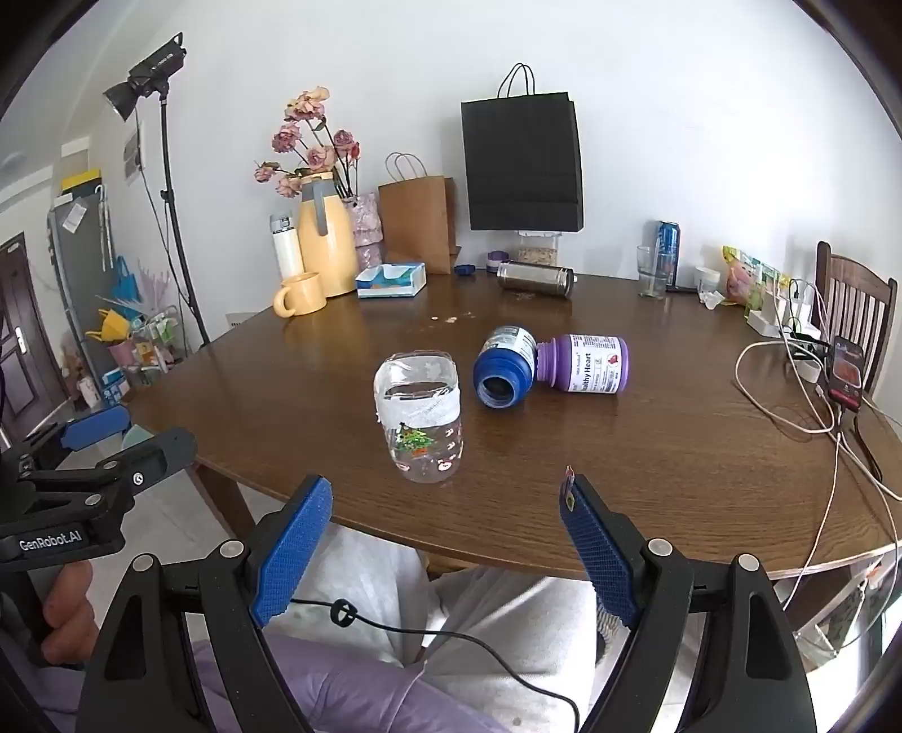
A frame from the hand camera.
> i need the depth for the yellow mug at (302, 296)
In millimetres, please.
713 millimetres
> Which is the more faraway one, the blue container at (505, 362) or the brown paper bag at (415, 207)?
the brown paper bag
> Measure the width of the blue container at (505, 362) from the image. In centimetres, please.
6.4 centimetres
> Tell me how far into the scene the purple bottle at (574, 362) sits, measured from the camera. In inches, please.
14.3 inches
